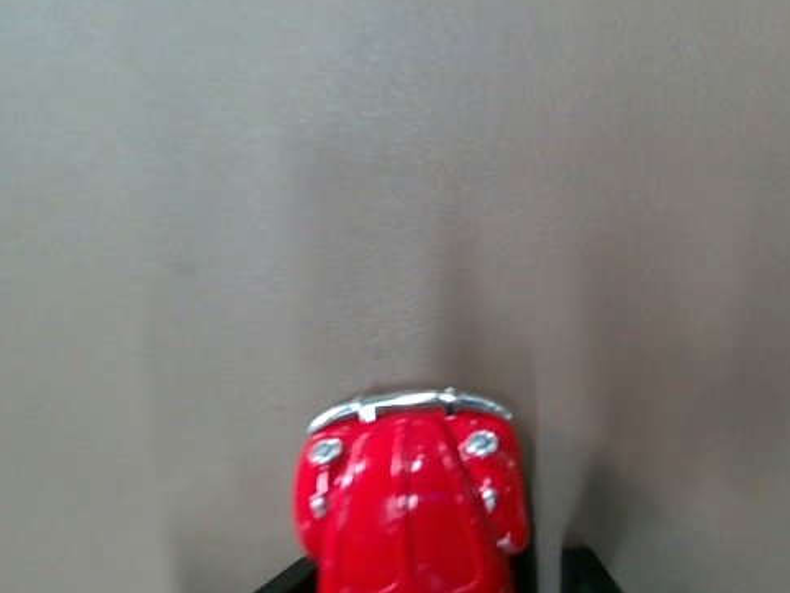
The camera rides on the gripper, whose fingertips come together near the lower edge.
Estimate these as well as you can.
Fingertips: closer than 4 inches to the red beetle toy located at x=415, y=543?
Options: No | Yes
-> Yes
